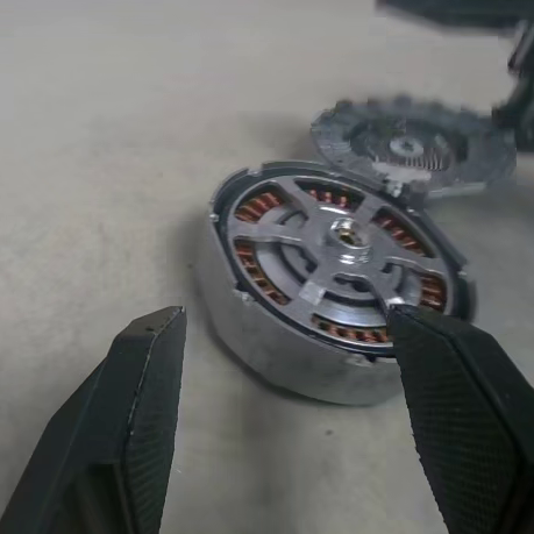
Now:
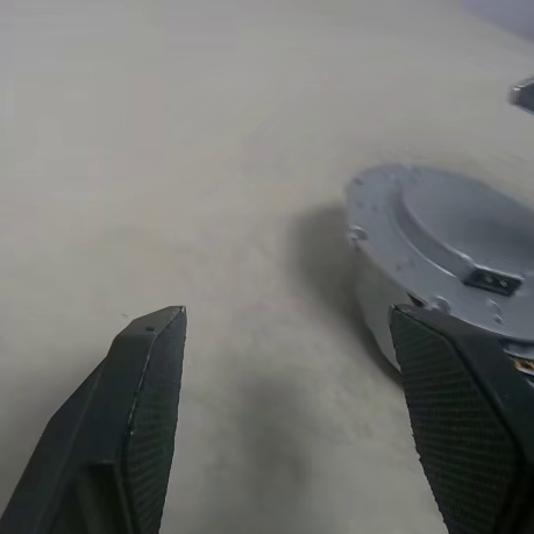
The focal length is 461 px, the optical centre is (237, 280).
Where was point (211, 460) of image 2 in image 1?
hidden
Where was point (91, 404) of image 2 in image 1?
on the gripper
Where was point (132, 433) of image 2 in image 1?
on the gripper
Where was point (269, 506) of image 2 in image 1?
hidden
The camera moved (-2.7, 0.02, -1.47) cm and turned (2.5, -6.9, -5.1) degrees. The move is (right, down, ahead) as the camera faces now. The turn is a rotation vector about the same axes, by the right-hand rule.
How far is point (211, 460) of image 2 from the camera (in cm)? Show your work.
Match in image 1: hidden, so can't triangulate
Estimated depth ≈ 11.7 cm
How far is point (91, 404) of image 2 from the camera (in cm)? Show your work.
Match in image 1: it moves with the camera, so can't triangulate
Estimated depth ≈ 6.6 cm
